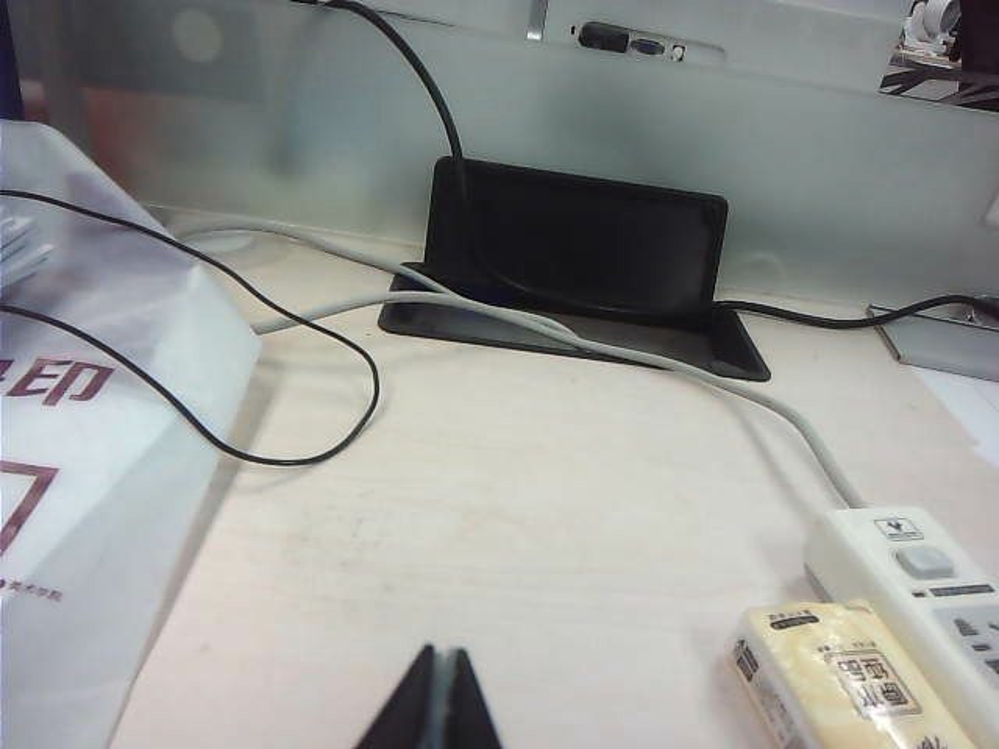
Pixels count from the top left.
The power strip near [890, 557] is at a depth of 288 mm.
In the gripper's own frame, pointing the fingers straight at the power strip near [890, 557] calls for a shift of 160 mm to the right and 124 mm down.
